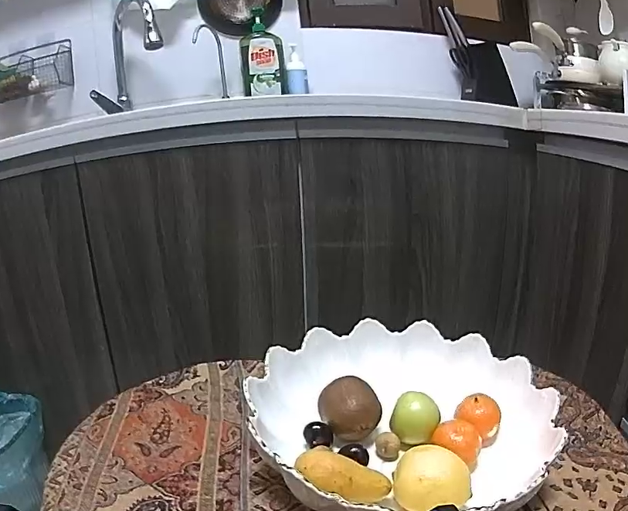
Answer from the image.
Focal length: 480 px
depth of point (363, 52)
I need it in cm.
129.6 centimetres.
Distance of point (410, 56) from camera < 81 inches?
Yes.
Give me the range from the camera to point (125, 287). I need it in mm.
850 millimetres.
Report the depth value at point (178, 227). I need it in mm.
832 millimetres.
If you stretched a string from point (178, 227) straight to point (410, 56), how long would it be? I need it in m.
0.901 metres.
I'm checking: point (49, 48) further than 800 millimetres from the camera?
Yes.
